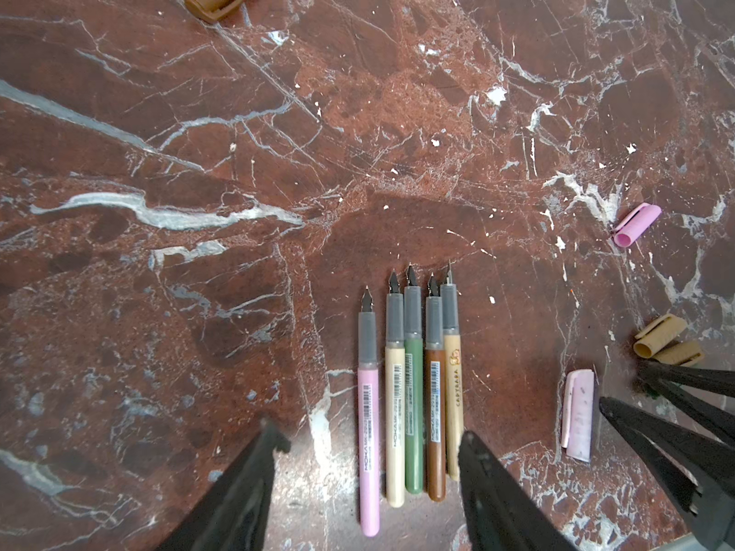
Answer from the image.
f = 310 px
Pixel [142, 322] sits 15.4 centimetres from the camera.
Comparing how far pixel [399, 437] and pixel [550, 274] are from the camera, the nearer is pixel [399, 437].
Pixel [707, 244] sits 31.5 centimetres from the camera.
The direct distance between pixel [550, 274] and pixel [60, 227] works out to 30.6 centimetres.
